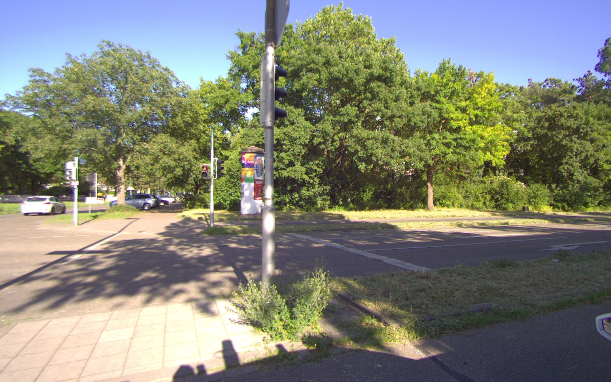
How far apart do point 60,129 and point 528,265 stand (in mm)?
22346

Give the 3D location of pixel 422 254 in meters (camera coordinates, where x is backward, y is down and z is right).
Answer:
(-7.99, 1.51, 2.93)

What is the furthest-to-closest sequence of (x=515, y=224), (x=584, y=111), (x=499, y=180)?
(x=584, y=111)
(x=499, y=180)
(x=515, y=224)

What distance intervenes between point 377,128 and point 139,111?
15707 mm

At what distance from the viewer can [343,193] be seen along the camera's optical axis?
84.0ft

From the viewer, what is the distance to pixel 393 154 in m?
20.9

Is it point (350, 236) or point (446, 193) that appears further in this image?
point (446, 193)

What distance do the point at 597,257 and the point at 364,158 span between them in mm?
14859

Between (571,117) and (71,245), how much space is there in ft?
152

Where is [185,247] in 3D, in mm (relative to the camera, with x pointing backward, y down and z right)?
(-9234, 1523, -3603)

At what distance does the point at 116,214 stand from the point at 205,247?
13899 millimetres

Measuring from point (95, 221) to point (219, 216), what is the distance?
6.25 m

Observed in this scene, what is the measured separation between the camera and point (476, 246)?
9566 millimetres

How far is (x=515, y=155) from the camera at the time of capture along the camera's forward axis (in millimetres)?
43809

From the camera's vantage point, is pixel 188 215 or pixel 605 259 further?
pixel 188 215

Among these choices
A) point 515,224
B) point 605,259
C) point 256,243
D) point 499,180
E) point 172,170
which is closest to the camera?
point 605,259

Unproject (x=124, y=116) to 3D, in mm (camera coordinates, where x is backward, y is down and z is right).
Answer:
(-20072, -4706, -11765)

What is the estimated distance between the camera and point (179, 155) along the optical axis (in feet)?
66.1

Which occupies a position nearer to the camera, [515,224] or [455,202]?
[515,224]

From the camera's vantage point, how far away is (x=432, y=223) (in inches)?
725

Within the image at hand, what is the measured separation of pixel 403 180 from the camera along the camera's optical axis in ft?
117

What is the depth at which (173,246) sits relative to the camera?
30.6 feet

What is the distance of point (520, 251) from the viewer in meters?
8.66
